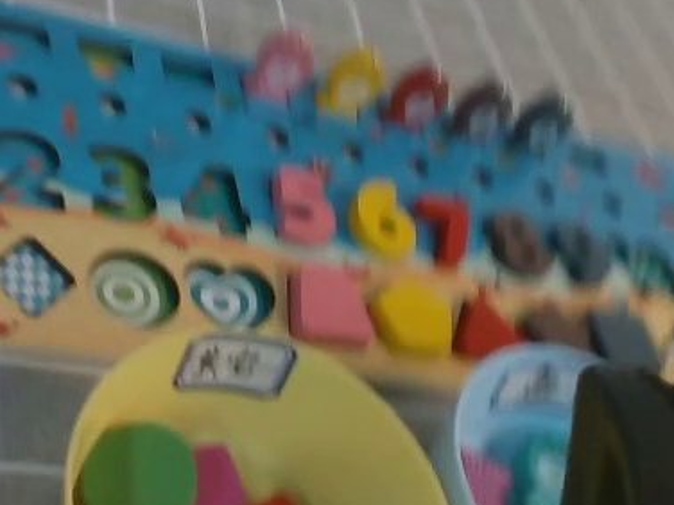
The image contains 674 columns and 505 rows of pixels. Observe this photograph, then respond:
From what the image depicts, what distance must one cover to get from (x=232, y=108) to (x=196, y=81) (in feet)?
0.07

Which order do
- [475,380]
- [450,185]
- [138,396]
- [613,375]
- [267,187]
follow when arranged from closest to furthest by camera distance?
[613,375] → [138,396] → [475,380] → [267,187] → [450,185]

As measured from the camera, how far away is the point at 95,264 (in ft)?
1.27

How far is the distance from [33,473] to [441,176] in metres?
0.26

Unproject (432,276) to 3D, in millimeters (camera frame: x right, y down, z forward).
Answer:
(41, 10, 473)

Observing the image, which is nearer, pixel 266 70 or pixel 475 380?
pixel 475 380

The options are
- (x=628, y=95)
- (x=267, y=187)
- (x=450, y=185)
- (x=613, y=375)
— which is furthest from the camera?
(x=628, y=95)

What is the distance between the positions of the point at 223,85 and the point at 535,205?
169 mm

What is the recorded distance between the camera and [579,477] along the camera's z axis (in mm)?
121

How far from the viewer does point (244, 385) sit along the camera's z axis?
353mm

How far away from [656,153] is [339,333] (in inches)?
12.46

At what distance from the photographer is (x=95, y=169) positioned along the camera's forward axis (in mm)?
416

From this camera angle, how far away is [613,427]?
10.4 cm

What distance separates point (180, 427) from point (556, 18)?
459 millimetres

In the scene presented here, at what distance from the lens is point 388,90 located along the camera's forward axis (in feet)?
1.81

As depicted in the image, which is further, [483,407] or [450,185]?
[450,185]

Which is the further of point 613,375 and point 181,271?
point 181,271

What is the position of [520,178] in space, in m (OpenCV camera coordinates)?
(0.093, -0.038, 0.560)

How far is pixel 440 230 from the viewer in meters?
0.49

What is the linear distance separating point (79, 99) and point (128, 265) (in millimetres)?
84

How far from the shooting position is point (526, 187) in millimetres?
557

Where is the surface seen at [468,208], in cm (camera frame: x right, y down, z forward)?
(6.1, -2.0, 50.9)

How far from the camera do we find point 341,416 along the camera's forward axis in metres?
0.36
